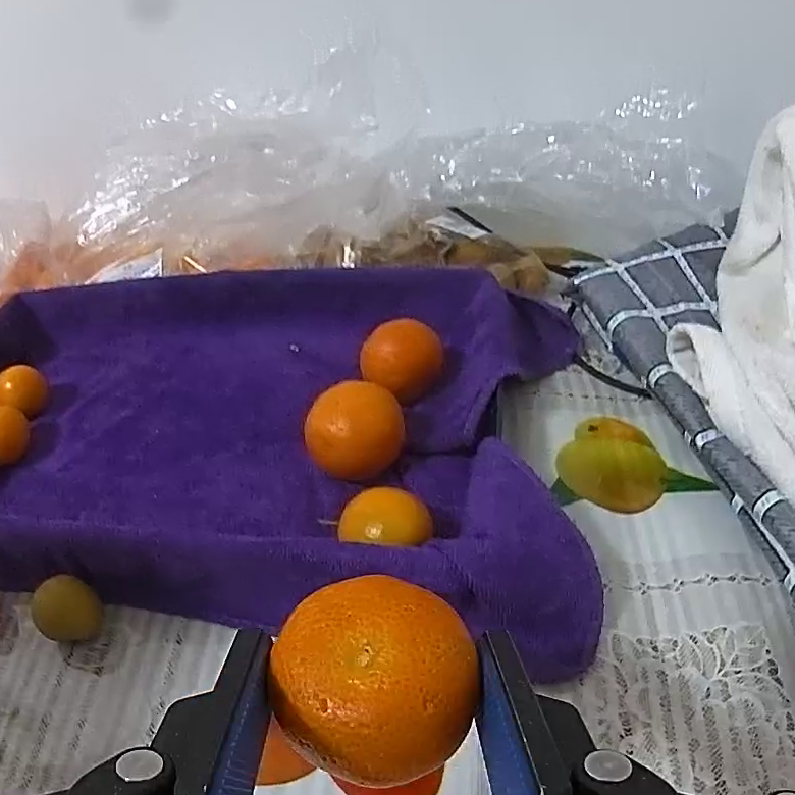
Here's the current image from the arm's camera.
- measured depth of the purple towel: 11.0 inches
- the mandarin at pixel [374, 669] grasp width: 1.5 inches
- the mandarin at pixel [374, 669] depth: 3.9 inches
